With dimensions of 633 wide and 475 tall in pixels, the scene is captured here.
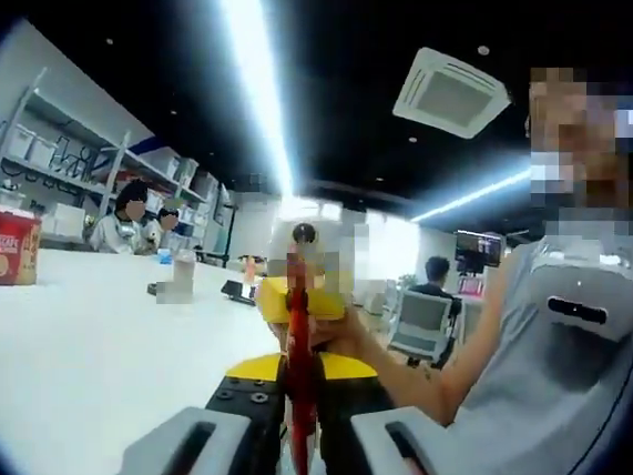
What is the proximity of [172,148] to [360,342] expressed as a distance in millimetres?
4587

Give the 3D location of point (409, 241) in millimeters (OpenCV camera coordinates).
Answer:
(2153, 75, 5123)

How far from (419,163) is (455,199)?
1.553 meters

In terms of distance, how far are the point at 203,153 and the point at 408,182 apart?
3.804m

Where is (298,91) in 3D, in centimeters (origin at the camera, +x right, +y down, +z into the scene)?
(-17.5, -155.1, 213.9)

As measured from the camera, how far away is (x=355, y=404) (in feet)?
0.202

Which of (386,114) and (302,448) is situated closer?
(302,448)

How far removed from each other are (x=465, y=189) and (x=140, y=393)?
14.954ft

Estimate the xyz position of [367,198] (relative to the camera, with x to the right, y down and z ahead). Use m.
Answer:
(1.142, -0.885, 5.127)

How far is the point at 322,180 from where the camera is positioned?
460.6 cm

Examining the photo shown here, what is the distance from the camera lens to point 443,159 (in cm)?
285.2

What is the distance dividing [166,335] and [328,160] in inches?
145.73

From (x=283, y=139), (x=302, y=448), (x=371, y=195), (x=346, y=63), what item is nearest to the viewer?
(x=302, y=448)

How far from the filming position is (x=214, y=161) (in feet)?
13.548

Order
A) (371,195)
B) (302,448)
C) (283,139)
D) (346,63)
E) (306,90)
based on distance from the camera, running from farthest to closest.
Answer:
1. (371,195)
2. (283,139)
3. (306,90)
4. (346,63)
5. (302,448)

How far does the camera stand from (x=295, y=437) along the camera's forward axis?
78mm

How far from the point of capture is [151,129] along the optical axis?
2.816 metres

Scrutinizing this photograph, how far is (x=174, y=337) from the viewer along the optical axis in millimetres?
381

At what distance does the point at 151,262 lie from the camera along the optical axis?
1245mm

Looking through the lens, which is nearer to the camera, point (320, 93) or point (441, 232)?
point (320, 93)

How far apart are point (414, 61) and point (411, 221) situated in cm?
426.8

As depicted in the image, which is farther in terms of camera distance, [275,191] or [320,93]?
[275,191]

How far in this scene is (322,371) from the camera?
84mm
